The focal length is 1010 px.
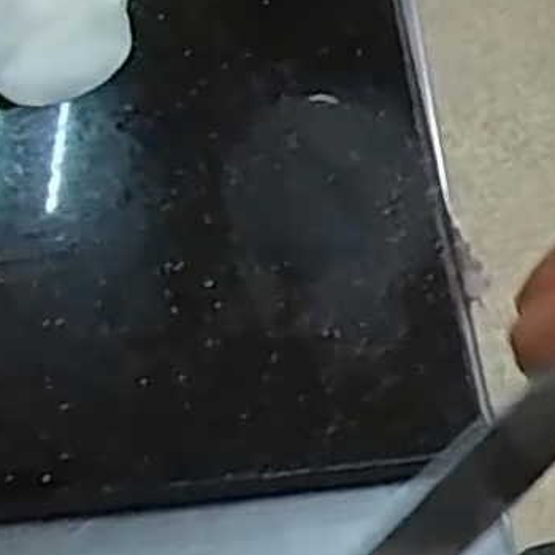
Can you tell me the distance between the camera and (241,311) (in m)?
0.555

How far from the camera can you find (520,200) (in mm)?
1661

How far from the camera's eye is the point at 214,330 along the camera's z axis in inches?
21.60

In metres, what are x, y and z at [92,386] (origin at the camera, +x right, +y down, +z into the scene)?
(-0.097, 0.057, 0.540)

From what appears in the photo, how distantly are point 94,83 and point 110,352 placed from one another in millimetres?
205

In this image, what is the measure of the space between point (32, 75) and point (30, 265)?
0.479 feet

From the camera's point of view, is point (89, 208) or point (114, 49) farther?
point (114, 49)

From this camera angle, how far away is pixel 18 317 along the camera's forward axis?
564 millimetres

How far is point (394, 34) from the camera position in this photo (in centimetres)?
65.3

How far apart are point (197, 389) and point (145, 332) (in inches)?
1.86

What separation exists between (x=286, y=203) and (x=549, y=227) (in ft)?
3.761

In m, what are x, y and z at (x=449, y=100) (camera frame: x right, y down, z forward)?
(0.310, -0.318, 1.789)

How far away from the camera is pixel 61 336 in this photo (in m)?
0.557

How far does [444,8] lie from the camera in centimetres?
196.5

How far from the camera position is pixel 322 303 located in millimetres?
552

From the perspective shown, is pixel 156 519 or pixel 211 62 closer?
pixel 156 519

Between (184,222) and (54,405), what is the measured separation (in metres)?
0.129

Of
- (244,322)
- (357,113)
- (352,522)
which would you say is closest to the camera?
(352,522)

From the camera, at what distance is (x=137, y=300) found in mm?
564

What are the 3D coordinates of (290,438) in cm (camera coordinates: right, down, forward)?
(0.7, 8.0, 50.9)

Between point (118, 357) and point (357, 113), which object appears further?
point (357, 113)

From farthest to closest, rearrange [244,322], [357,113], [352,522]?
[357,113], [244,322], [352,522]

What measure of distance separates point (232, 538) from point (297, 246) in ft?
0.534
